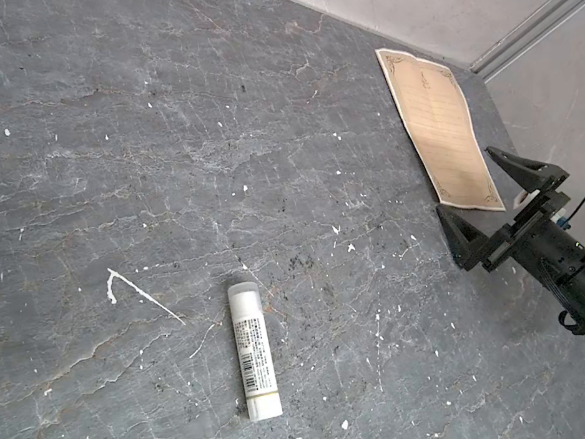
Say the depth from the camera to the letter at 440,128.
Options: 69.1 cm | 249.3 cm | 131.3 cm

69.1 cm

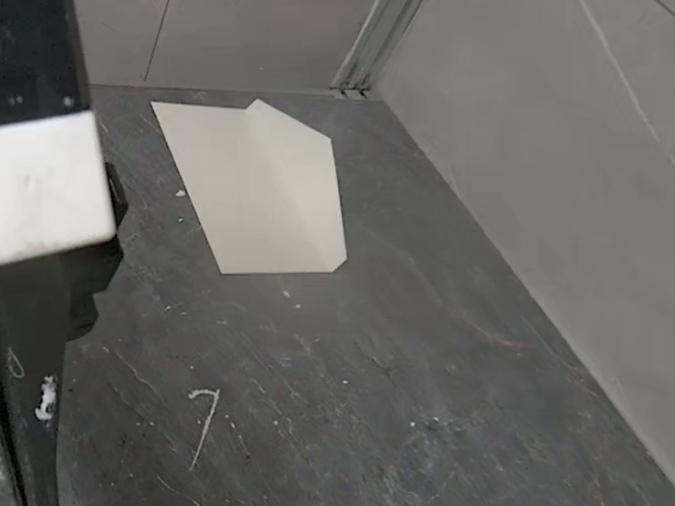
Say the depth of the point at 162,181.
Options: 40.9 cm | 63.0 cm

63.0 cm

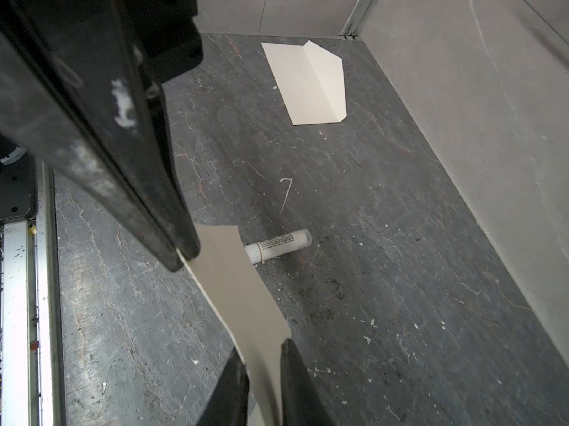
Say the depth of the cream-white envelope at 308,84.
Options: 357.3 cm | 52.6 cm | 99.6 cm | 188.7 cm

52.6 cm

